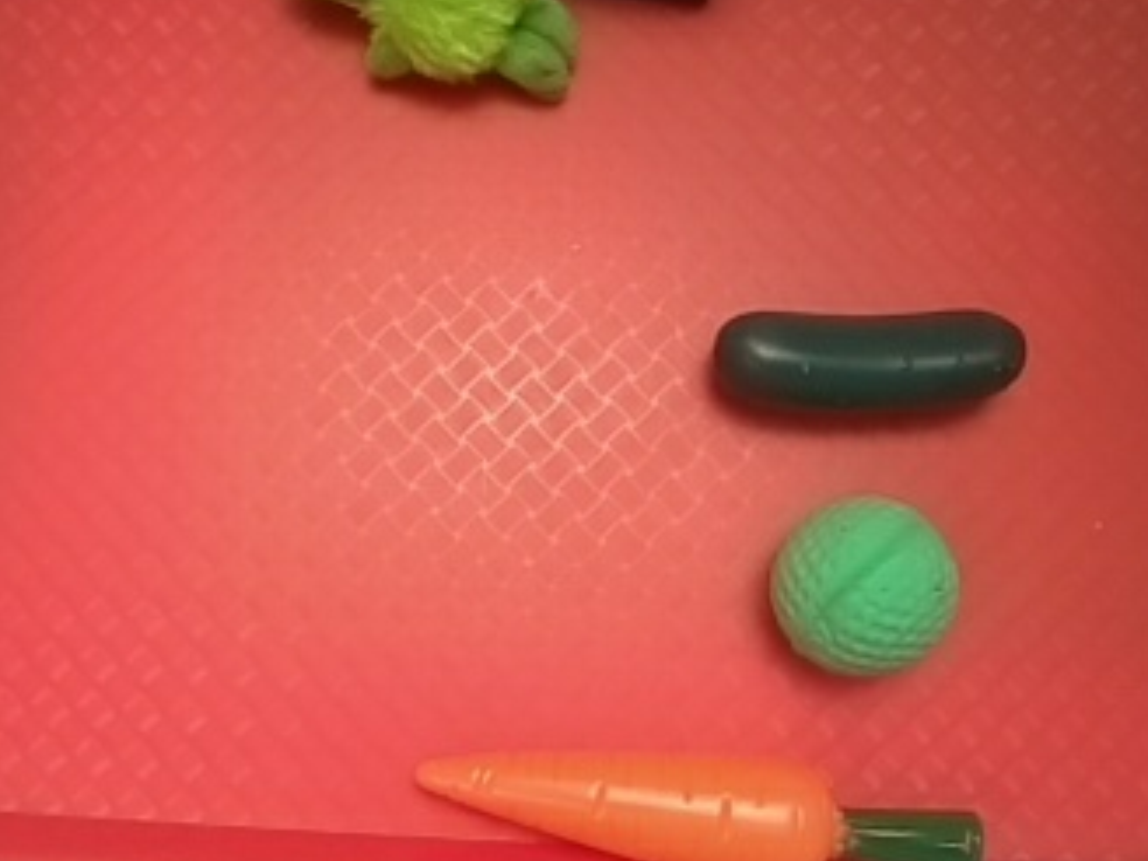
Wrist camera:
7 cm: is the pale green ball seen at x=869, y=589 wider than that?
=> no
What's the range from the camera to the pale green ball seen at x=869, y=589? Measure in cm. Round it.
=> ~25 cm
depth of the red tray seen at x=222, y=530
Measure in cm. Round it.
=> ~29 cm
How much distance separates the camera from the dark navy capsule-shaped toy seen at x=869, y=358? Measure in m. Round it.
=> ~0.27 m
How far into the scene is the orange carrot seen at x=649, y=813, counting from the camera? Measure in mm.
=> ~266 mm
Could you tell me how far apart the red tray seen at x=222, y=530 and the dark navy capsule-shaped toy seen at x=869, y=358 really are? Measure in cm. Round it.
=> ~16 cm
